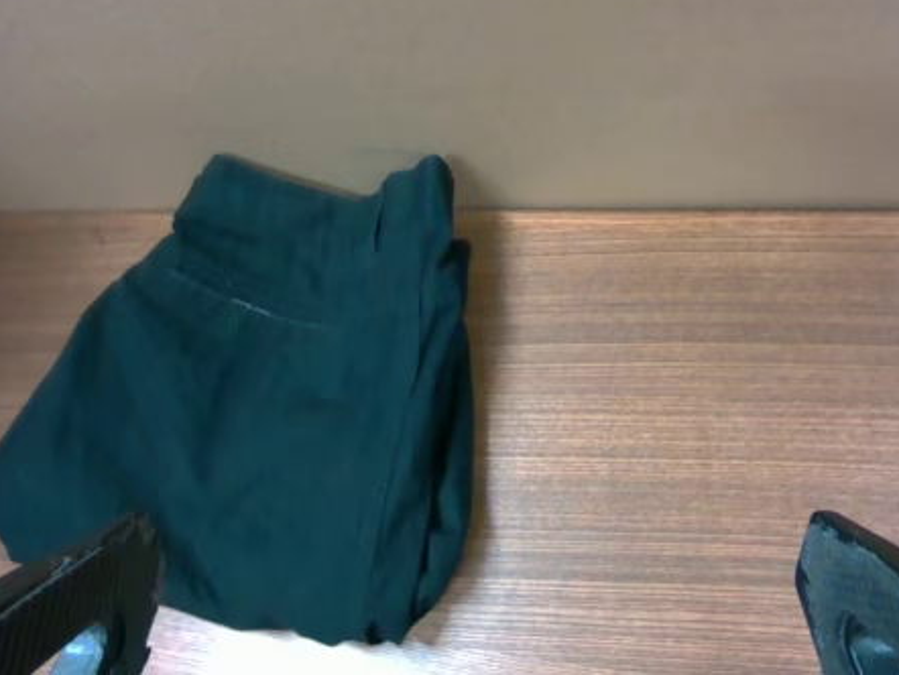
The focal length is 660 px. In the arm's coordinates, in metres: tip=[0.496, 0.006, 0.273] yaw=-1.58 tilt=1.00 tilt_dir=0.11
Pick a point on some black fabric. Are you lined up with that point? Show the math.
Black fabric: at (247, 411)
Spot straight below the gripper: (579, 657)
Gap right in the picture ≈ -0.189 m
Gap up in the picture ≈ 0.130 m
Picture right, in the arm's axes = (cos(yaw), sin(yaw)) = (cos(-1.58), sin(-1.58)) = (-0.009, -1.000)
Picture up, in the arm's axes = (-sin(yaw), cos(yaw)) = (1.000, -0.009)
Move = gap right * picture right + gap up * picture up = -0.189 * (-0.009, -1.000) + 0.130 * (1.000, -0.009) = (0.132, 0.188) m
New position = tip + move = (0.496, 0.006) + (0.132, 0.188) = (0.628, 0.194) m
Distance to move = sqrt(0.132^2 + 0.188^2) = 0.230 m
Lined up (within 0.02 m)? 0.230 >= 0.02, so no
